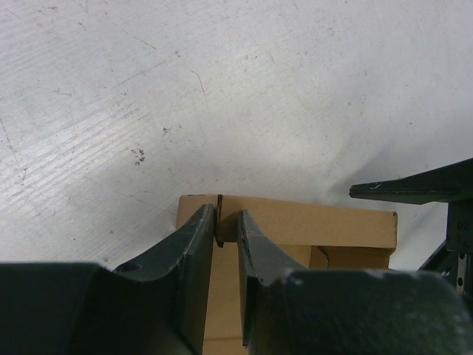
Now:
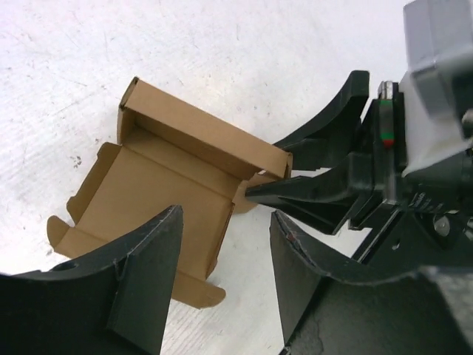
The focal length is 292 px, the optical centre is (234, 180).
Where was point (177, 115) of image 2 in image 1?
moved
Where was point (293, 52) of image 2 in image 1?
[403, 31]
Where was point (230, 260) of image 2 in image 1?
hidden
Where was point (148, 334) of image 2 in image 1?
on the gripper
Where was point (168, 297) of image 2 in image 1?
on the gripper
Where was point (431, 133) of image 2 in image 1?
out of view
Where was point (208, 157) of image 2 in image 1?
moved
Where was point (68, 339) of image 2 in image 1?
on the gripper
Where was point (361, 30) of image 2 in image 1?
out of view
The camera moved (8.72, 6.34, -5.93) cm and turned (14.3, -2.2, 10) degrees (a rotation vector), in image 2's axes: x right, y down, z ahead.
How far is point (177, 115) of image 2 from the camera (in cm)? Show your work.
Match in image 1: it moved, so can't triangulate
Depth ≈ 20.5 cm
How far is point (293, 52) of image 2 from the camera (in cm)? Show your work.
Match in image 1: (403, 31)
Lens distortion: small
With the camera's turn undone = (403, 31) rotated by (-14.3, 2.2, -10) degrees = (380, 87)
Parallax in x = 380 − 293 = 87 px
Pixels from centre = 380 − 234 = 146 px
Depth = (focal length × move right − pixels from centre × move ahead) ÷ parallax = (292 × 8.72 − 146 × (-5.93)) ÷ 87 = (2546.24 − (-865.78)) ÷ 87 = 3412.02 ÷ 87 = 39.2 cm
